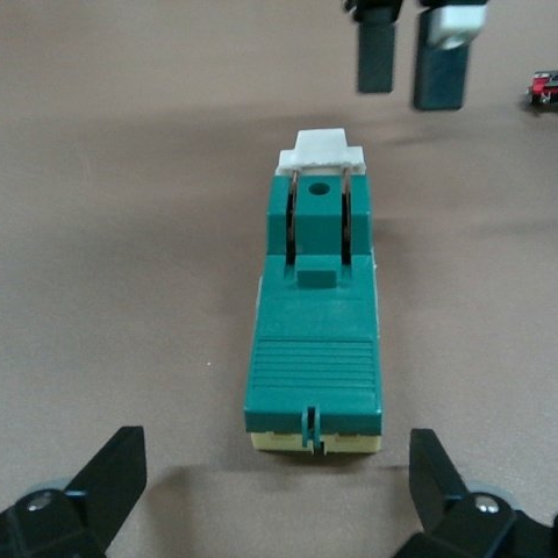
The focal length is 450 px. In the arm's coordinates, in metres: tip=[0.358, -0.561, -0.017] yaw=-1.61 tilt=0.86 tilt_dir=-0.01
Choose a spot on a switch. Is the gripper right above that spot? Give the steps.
Switch: pixel (314, 333)
Going straight down, the gripper lands at: (277, 454)
Offset right in the image: about 0.015 m
Offset up in the image: about 0.025 m
Image right, in the arm's axes = (cos(yaw), sin(yaw)) = (cos(-1.61), sin(-1.61)) = (-0.039, -0.999)
Image up, in the arm's axes = (-sin(yaw), cos(yaw)) = (0.999, -0.039)
Move = offset right * image right + offset up * image up = 0.015 * (-0.039, -0.999) + 0.025 * (0.999, -0.039) = (0.024, -0.016) m
New position = tip + move = (0.358, -0.561) + (0.024, -0.016) = (0.382, -0.577) m
Length of the move = sqrt(0.024^2 + (-0.016)^2) = 0.029 m
Lined up (within 0.02 m)? 0.029 >= 0.02, so no
